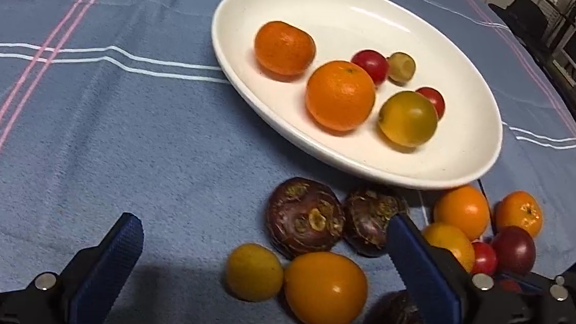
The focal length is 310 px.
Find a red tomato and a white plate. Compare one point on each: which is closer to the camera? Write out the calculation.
Red tomato: pixel (373, 62), depth ≈ 22.1 cm
White plate: pixel (345, 18), depth ≈ 30.4 cm
Comparison: 22.1 < 30.4
Closer to the camera: red tomato
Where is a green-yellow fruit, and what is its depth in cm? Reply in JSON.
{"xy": [252, 268], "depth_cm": 12.1}
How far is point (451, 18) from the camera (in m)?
0.440
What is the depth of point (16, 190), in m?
0.130
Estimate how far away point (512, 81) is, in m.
0.355
